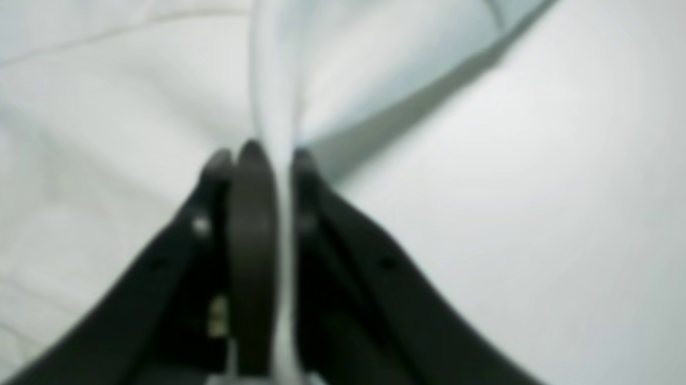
Could you estimate how far the point at (316, 236) is from the camera, in centimetres?
9.2 centimeters

How much distance separates the camera from the point at (358, 239), in centimetres?
8.9 centimeters

How far away from the viewer does the point at (332, 130) sit, in centimetres?
11.7 centimeters

Tell me the distance between the point at (508, 288) and the point at (528, 146). (Unit: centimetres)
3.1 centimeters

Let me know the depth of the point at (487, 160). (Unit: centimetres)
12.3 centimeters

